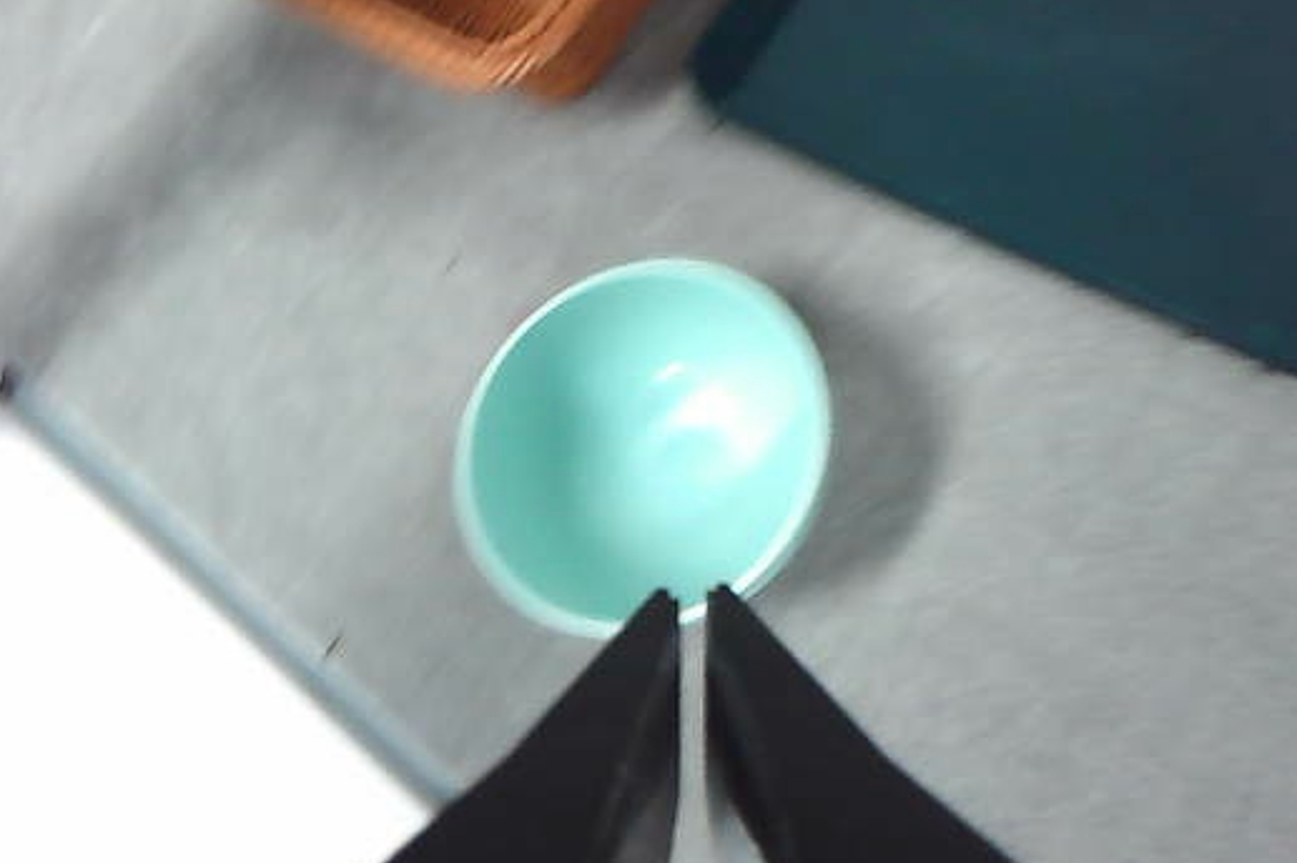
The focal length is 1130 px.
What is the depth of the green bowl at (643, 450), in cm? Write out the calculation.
Actual span ~ 12.7 cm
Opposite edges: (454, 479), (829, 412)
Apparent span = sqrt((829 - 454)**2 + (479 - 412)**2) = 381 px
Depth = focal length * actual span / apparent span = 1130 * 12.7 / 381 = 37.7 cm
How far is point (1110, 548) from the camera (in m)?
0.338
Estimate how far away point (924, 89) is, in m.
0.418
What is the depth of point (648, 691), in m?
0.097
